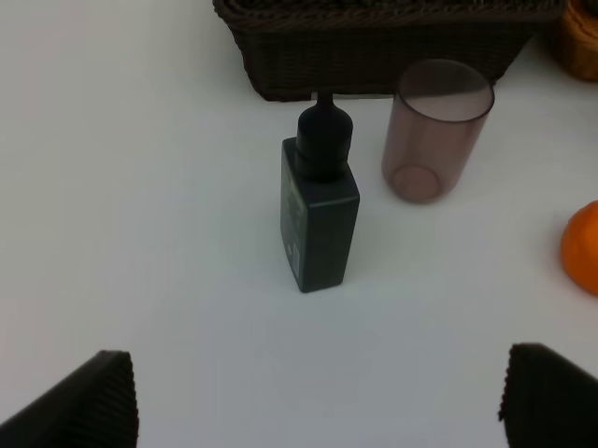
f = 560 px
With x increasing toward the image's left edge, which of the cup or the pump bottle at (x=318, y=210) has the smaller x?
the cup

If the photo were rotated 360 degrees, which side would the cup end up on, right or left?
right

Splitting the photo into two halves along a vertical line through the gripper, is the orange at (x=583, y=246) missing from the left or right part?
left

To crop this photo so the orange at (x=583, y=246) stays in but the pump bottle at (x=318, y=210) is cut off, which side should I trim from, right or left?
left

